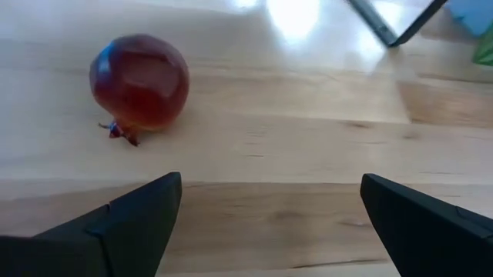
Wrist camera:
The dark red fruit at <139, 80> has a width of 4.4 centimeters.
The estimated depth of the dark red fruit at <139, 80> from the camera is 11.4 centimeters.
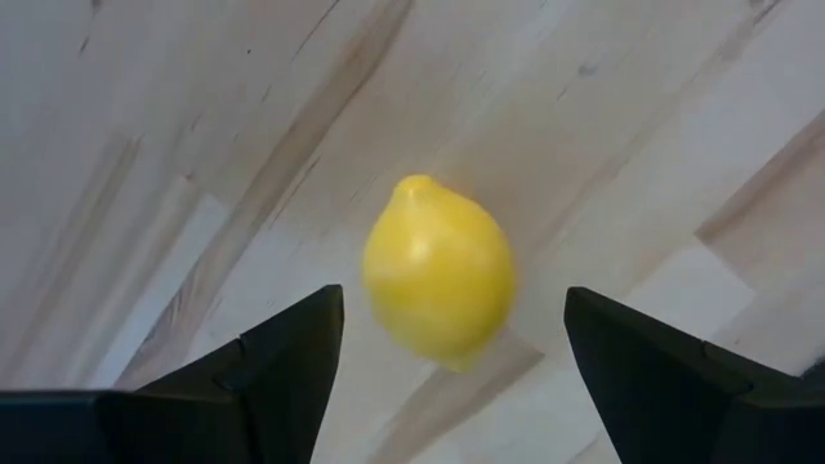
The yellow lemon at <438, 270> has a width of 4.3 centimeters.
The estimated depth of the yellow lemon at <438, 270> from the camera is 10.3 centimeters.
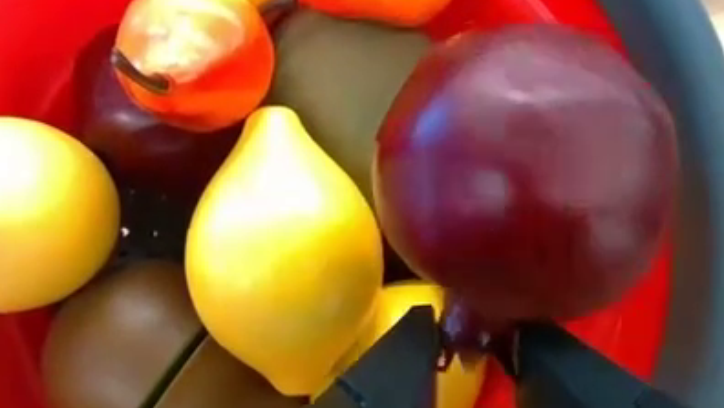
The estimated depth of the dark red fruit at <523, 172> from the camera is 7.5 centimeters.
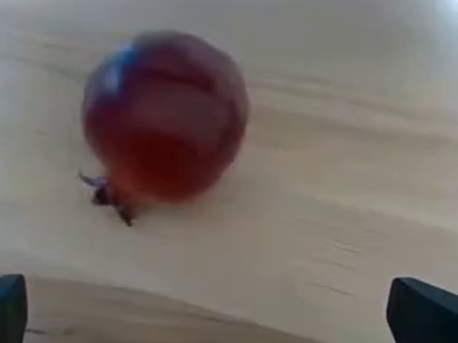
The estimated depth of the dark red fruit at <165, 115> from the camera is 13.1 centimeters.
